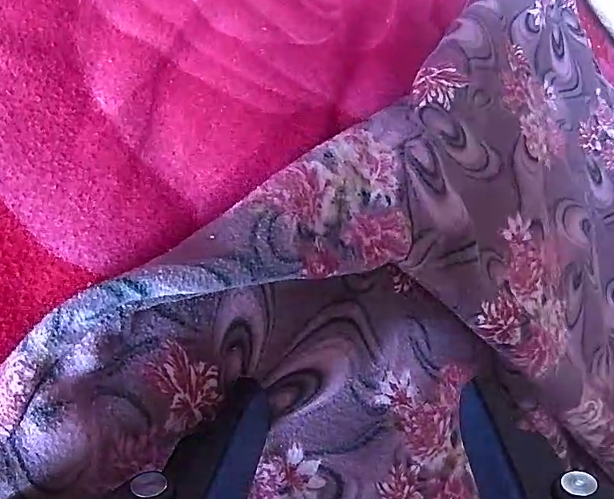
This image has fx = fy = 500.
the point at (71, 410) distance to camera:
7.8 centimetres
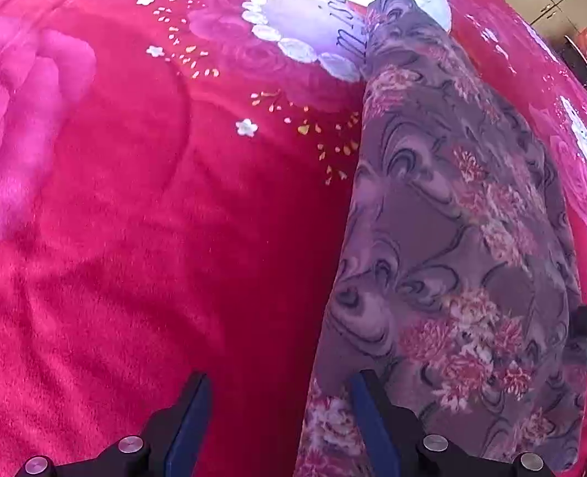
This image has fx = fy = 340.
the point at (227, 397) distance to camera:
13.8 centimetres
